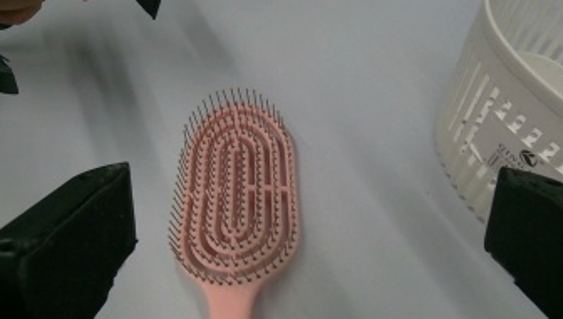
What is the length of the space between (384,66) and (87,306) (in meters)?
0.264

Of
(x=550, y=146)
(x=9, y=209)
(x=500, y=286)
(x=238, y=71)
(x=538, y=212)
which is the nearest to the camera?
(x=538, y=212)

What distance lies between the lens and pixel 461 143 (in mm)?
196

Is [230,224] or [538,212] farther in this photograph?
[230,224]

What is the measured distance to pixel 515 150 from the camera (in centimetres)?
15.8

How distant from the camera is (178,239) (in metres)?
0.208

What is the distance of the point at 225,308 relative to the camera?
17.5 cm

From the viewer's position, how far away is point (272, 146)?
23.4cm

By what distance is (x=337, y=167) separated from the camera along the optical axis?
23.7 cm

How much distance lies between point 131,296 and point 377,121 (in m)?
0.189

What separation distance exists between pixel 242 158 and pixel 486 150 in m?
0.133

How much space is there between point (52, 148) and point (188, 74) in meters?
0.114

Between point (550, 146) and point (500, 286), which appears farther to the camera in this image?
point (500, 286)

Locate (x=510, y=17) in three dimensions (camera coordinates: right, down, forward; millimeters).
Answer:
(140, -87, 221)

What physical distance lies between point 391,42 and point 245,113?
0.467ft

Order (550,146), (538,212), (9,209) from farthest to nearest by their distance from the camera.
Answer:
(9,209)
(550,146)
(538,212)

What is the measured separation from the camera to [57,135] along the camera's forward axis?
0.870 ft

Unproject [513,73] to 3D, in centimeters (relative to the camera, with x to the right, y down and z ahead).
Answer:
(9.2, -3.4, 14.5)

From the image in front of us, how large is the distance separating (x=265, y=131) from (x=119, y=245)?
165 millimetres

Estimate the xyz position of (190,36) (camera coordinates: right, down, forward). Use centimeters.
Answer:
(-8.1, -10.9, 31.7)

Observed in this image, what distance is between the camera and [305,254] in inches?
8.21

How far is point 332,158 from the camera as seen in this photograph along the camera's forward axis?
241mm

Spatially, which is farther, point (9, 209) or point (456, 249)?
point (9, 209)
